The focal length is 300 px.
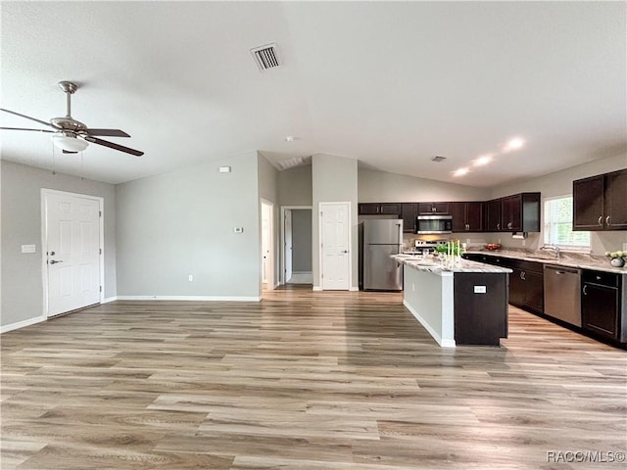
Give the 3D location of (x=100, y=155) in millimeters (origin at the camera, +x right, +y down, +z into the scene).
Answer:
(-3260, -1222, 4598)

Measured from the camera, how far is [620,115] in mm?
3078

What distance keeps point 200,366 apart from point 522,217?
19.6 feet

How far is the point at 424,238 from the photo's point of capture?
753 cm

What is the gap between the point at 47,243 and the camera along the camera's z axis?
483 cm

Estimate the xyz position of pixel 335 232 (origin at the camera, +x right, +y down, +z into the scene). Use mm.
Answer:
(515, -57, 7023)

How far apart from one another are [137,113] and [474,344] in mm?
4802

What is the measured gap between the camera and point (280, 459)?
5.71ft

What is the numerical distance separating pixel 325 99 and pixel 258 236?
3.02 meters

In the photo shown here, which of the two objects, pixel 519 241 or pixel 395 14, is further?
pixel 519 241

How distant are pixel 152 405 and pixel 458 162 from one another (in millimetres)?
5791

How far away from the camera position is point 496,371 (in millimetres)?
2832

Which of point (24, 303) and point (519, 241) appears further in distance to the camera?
point (519, 241)

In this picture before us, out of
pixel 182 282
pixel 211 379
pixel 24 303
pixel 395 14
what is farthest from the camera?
pixel 182 282

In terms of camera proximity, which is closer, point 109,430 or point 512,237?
point 109,430

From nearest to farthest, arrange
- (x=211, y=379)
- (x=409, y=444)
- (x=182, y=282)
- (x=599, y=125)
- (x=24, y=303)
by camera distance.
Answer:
(x=409, y=444) < (x=211, y=379) < (x=599, y=125) < (x=24, y=303) < (x=182, y=282)

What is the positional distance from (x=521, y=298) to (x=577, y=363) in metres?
2.34

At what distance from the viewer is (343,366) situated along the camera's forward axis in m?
2.94

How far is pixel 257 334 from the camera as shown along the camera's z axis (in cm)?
396

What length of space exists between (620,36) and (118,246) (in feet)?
25.1

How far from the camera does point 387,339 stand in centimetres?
371

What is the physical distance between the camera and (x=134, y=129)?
13.1ft

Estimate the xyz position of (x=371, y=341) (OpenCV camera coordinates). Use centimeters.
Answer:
(71, 129, 364)
